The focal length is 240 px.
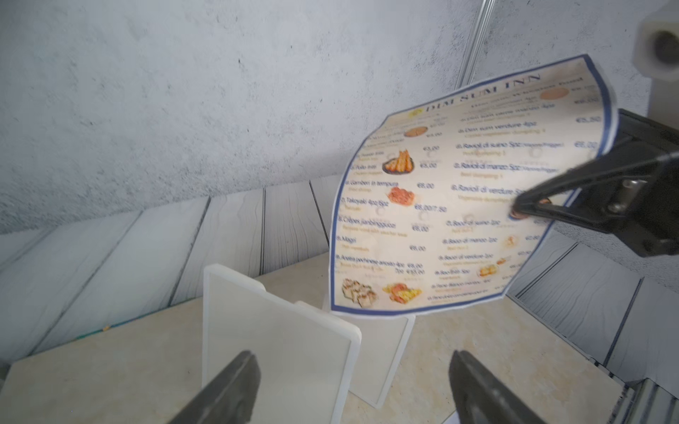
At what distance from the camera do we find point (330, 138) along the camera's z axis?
0.623 m

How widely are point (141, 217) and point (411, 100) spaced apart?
28.41 inches

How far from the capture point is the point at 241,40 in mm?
424

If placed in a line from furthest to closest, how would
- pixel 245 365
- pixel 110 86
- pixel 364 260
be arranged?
pixel 110 86 → pixel 364 260 → pixel 245 365

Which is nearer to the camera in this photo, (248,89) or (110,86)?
(110,86)

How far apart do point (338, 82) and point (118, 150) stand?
448 mm

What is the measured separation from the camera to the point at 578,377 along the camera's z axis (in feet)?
1.813

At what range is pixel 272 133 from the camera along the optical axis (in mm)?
537

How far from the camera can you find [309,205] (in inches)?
26.93

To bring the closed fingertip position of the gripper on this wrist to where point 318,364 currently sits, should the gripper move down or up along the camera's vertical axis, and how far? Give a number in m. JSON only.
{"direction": "down", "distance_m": 0.106}

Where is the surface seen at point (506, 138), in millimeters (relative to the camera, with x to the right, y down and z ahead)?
(119, -61, 178)

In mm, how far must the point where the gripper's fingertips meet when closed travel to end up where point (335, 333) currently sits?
185

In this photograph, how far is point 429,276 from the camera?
0.225 m

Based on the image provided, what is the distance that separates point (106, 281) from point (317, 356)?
481 millimetres

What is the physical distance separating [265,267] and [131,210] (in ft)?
1.055

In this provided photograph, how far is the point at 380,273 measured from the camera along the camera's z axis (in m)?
0.227

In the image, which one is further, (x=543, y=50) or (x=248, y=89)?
(x=543, y=50)

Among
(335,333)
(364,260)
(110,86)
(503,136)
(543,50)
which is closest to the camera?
(503,136)

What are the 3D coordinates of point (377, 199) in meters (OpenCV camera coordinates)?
(0.027, -0.021, 0.212)

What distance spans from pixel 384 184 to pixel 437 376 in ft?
1.594

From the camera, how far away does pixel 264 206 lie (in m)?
0.607

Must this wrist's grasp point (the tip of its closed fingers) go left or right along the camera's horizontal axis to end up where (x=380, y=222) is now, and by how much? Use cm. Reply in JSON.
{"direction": "right", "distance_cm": 2.9}

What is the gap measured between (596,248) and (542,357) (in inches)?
11.31

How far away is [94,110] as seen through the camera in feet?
1.196

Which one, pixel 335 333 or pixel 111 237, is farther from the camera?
pixel 111 237

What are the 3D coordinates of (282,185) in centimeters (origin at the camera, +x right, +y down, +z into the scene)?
(-16.9, -9.3, 61.2)

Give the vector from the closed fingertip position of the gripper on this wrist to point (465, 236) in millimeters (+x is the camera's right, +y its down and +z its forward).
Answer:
(100, -41, 107)
